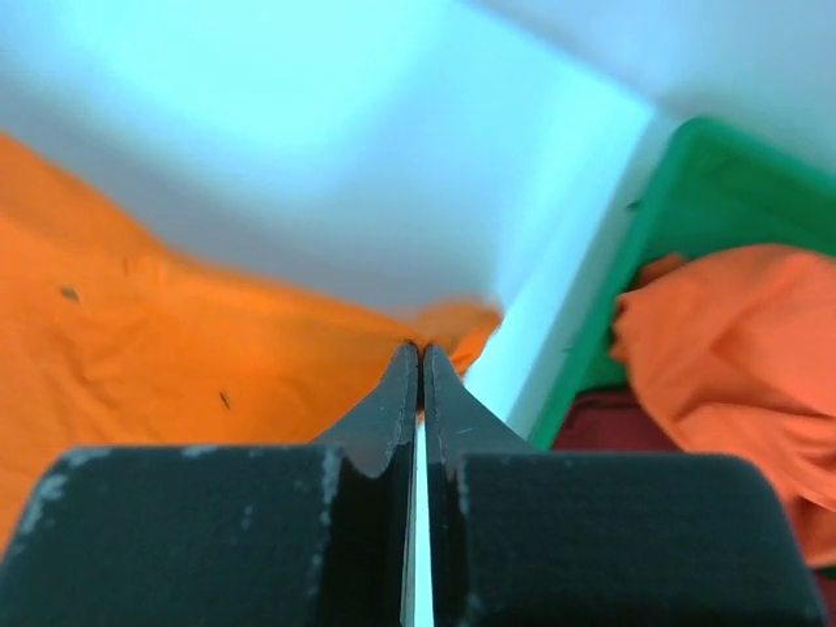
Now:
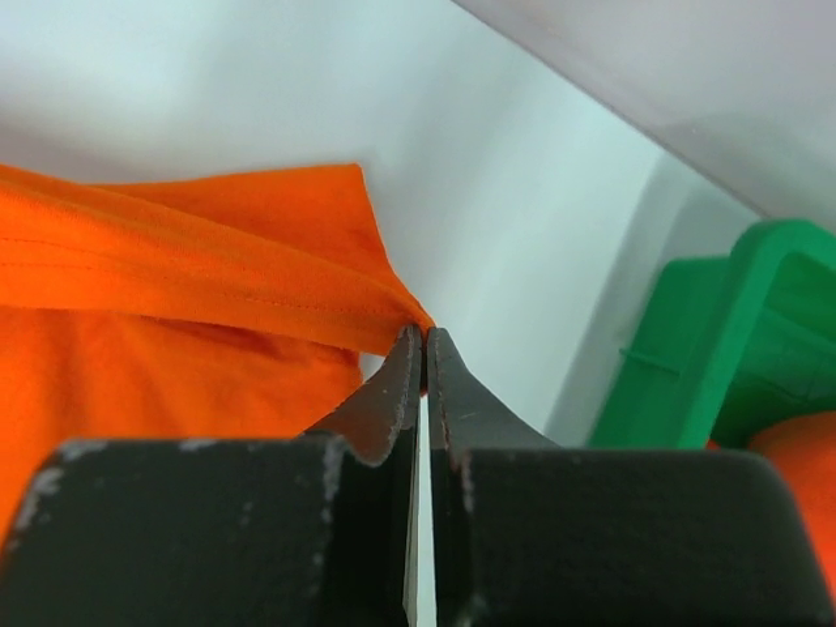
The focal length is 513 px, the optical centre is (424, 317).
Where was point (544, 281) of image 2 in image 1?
[586, 180]
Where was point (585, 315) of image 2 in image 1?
[611, 199]
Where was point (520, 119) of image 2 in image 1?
[575, 101]
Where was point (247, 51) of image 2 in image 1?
[446, 74]
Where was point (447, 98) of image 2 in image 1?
[537, 92]
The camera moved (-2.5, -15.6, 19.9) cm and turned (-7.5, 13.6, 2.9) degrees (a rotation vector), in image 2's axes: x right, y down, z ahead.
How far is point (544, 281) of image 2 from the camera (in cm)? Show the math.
Same point in image 1: (586, 180)
Lens distortion: small
Corrected for the turn = (586, 180) rotated by (7.5, -13.6, -2.9) degrees = (455, 108)
Disparity in y = 108 - 281 = -173 px
Pixels from centre = 108 - 317 = -209 px
Depth = (focal length * move down - pixels from centre * move ahead) / disparity = (513 * (-15.6) - (-209) * 19.9) / (-173) = (-8002.8 - (-4159.1)) / (-173) = -3843.7 / (-173) = 22.2 cm
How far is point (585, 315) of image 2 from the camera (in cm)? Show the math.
Same point in image 1: (611, 199)
Lens distortion: small
Corrected for the turn = (611, 199) rotated by (7.5, -13.6, -2.9) degrees = (479, 128)
Disparity in y = 128 - 315 = -187 px
Pixels from centre = 128 - 317 = -189 px
Depth = (focal length * move down - pixels from centre * move ahead) / disparity = (513 * (-15.6) - (-189) * 19.9) / (-187) = (-8002.8 - (-3761.1)) / (-187) = -4241.7 / (-187) = 22.7 cm
